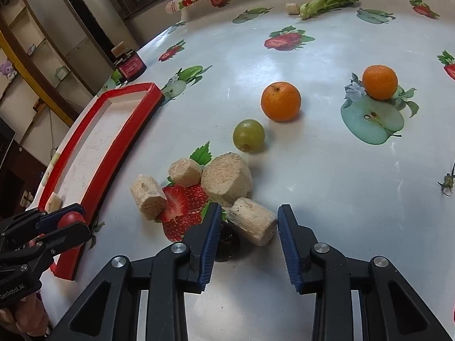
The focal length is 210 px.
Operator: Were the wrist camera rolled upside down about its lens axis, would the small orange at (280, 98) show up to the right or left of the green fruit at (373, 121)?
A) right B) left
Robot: A
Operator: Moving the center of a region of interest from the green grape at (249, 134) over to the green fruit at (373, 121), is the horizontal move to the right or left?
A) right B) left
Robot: A
